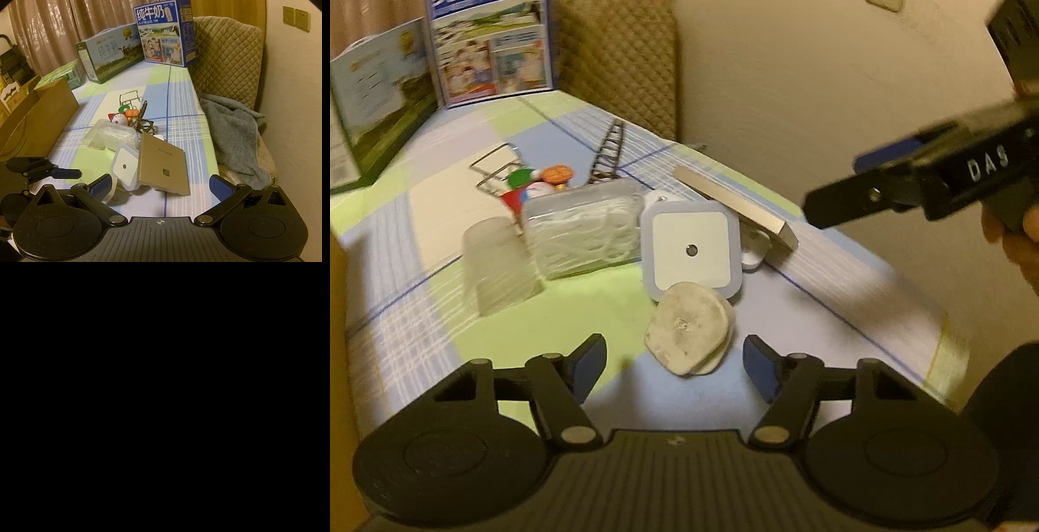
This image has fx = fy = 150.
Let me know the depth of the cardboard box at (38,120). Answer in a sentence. The depth of the cardboard box at (38,120) is 301 millimeters.
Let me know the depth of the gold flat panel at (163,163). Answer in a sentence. The depth of the gold flat panel at (163,163) is 229 millimeters.
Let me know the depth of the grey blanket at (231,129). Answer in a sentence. The depth of the grey blanket at (231,129) is 608 millimeters.
